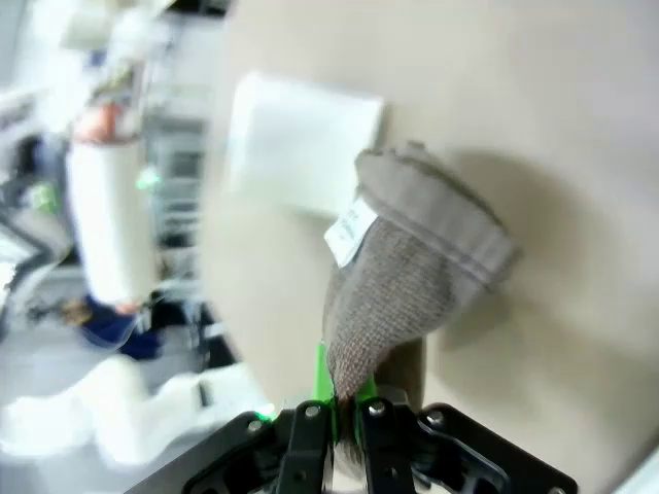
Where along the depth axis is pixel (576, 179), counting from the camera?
approx. 17.2 cm
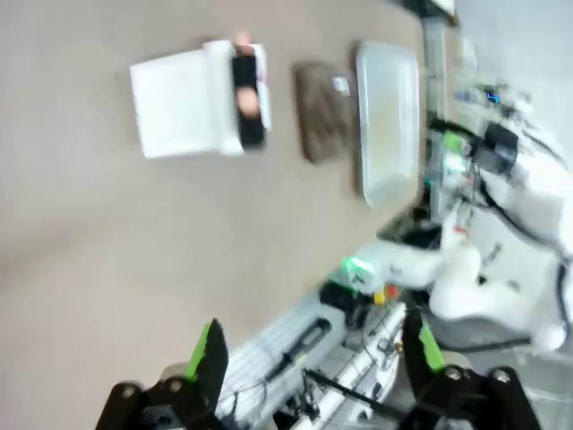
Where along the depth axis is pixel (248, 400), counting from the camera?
approx. 77.2 cm
